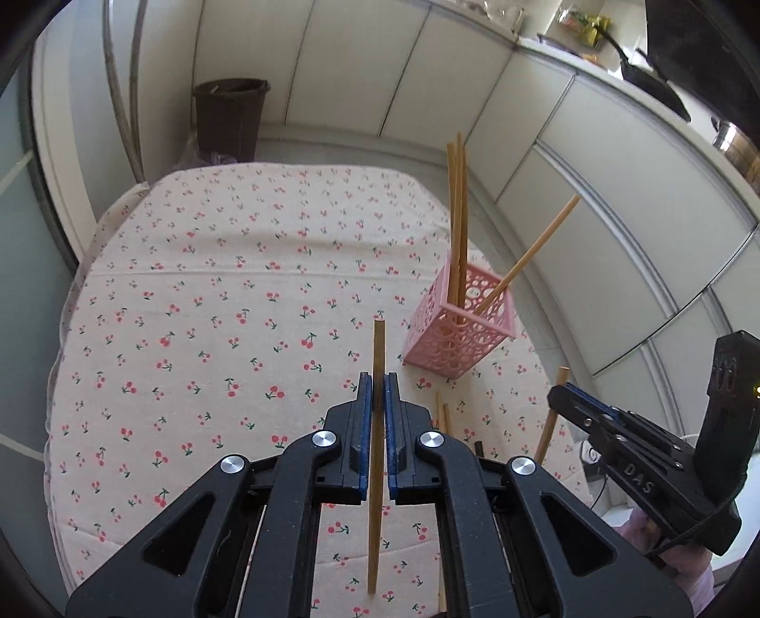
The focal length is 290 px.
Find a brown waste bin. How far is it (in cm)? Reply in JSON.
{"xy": [228, 106], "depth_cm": 60.8}
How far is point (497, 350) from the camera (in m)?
0.36
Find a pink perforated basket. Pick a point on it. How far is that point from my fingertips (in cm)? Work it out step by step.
Where the fingertips would meet: at (379, 387), depth ≈ 13.1 cm
Pink perforated basket: at (441, 344), depth ≈ 27.4 cm
Forward = object depth - fingertip depth = 27.4 - 13.1 = 14.3 cm
Right of the fingertips ≈ 5.9 cm
Down from the fingertips ≈ -0.3 cm
Total distance = sqrt(forward^2 + right^2 + down^2) = sqrt(14.3^2 + 5.9^2 + (-0.3)^2) = 15.5 cm
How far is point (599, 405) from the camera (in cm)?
14.4
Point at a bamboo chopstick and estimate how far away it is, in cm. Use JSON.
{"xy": [571, 205], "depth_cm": 23.8}
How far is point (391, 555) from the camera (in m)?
0.19
